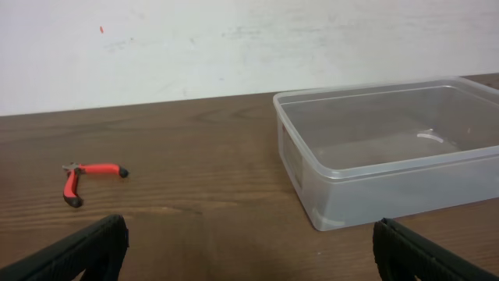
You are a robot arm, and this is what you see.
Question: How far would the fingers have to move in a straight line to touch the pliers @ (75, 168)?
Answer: 389 millimeters, roughly.

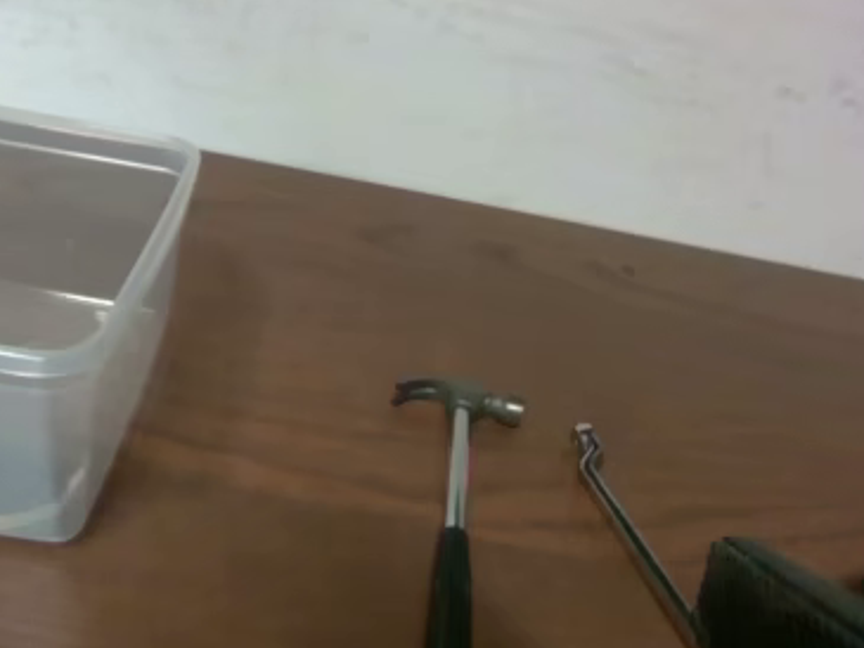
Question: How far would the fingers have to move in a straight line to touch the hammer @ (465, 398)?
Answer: 314 millimeters, roughly.

